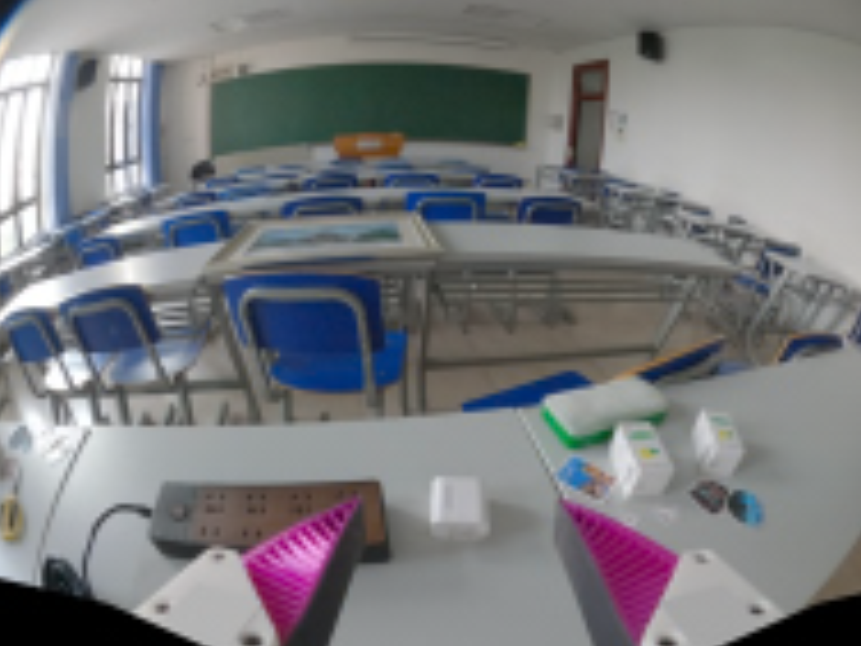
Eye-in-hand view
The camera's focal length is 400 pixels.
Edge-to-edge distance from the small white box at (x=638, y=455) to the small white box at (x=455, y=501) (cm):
14 cm
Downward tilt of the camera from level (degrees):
27°
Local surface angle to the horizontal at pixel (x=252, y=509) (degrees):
1°
